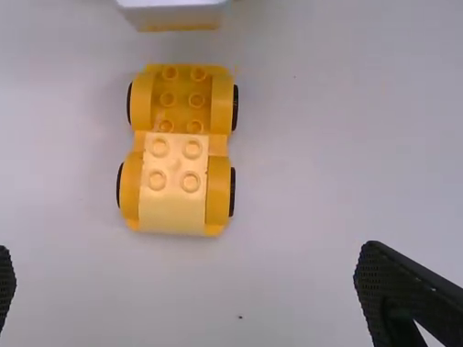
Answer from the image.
* **end effector to the pale yellow block located at (172,185) axial:** 7 centimetres
